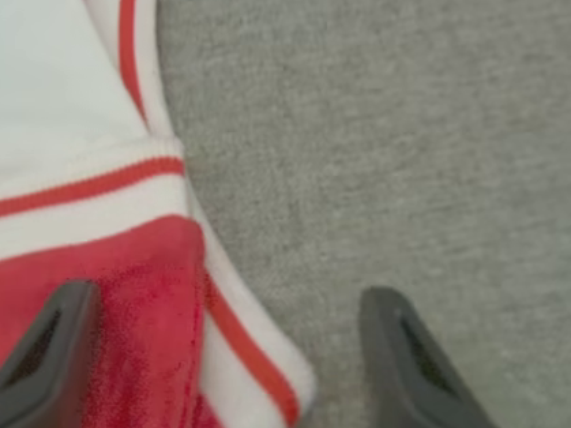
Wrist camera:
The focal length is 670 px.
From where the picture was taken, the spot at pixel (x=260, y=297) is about eleven centimetres away.
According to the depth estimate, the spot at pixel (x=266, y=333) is ten centimetres from the camera.
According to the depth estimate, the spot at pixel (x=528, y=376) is ten centimetres from the camera.
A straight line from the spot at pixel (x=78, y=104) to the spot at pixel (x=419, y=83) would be six centimetres long.
